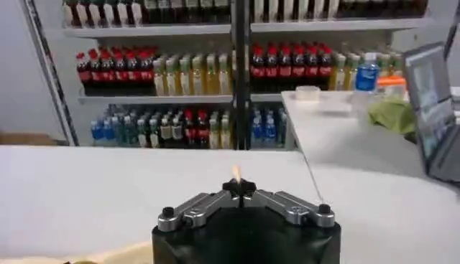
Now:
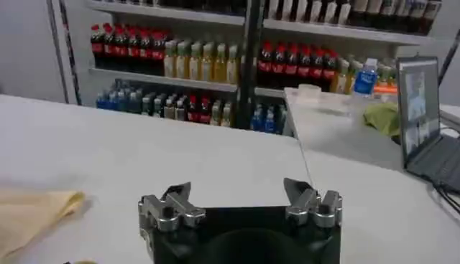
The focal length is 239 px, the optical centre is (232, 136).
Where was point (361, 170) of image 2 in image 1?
[378, 182]
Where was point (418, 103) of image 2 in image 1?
[430, 97]
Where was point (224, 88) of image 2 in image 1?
[219, 99]
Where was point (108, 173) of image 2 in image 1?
[93, 229]
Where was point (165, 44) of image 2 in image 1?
[153, 62]
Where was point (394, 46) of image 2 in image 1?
[389, 32]
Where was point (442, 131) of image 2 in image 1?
[458, 120]
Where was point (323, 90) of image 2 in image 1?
[322, 90]
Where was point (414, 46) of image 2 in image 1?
[410, 29]
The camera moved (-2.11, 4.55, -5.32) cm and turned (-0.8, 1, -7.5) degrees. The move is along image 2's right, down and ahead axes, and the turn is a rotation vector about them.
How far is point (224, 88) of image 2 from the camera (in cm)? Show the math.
In image 1: (219, 99)
Lens distortion: small
With the camera's turn undone = (219, 99) rotated by (0.8, -1, 7.5) degrees = (220, 94)
Shift in y = 94 - 88 = 6 px, too small to triangulate
Depth: about 137.1 cm
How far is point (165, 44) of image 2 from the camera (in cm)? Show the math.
In image 1: (153, 62)
Lens distortion: small
With the camera's turn undone = (153, 62) rotated by (0.8, -1, 7.5) degrees = (159, 48)
Shift in x = 159 - 165 = -6 px, too small to triangulate
Depth: about 133.6 cm
